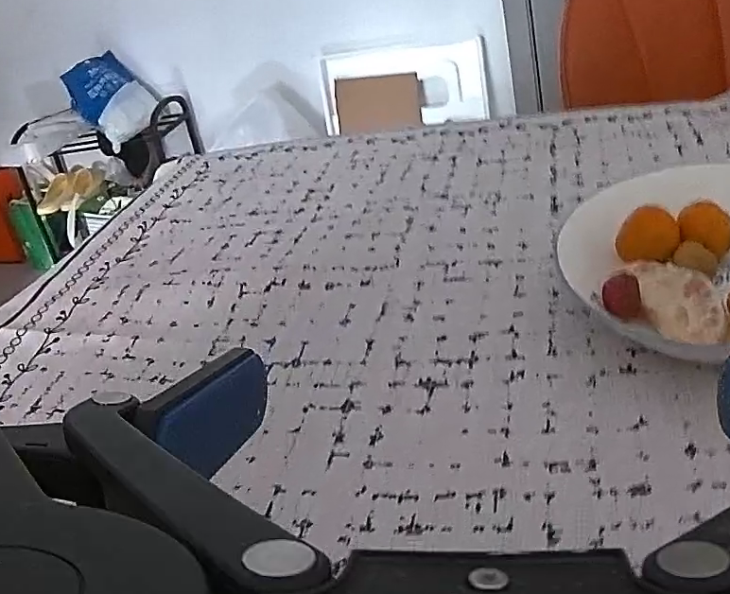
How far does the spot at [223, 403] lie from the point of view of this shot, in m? 0.121m
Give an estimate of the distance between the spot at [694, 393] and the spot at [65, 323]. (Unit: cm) 45.4cm
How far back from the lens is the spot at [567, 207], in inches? 20.2in
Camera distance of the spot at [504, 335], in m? 0.410m
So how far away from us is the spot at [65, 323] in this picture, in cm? 53.3cm
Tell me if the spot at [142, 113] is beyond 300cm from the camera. no
